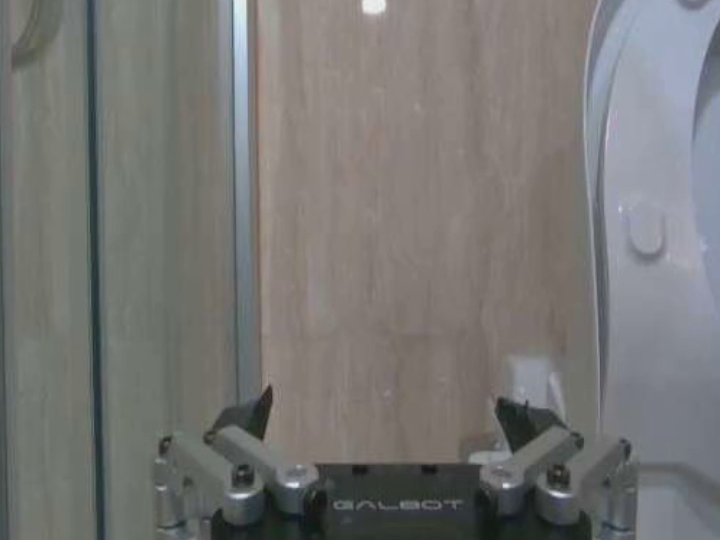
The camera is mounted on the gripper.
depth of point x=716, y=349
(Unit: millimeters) Point x=716, y=349 sits about 329 millimeters away.
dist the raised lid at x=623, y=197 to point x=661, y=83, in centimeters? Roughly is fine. They're about 10 centimeters apart.
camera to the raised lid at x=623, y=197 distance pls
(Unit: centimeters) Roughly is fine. I'd say 35 centimeters.
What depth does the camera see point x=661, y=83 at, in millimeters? Roughly 387 millimeters from the viewpoint.
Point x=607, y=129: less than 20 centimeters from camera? Nope.
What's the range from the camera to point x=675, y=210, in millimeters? I'd estimate 353 millimeters.
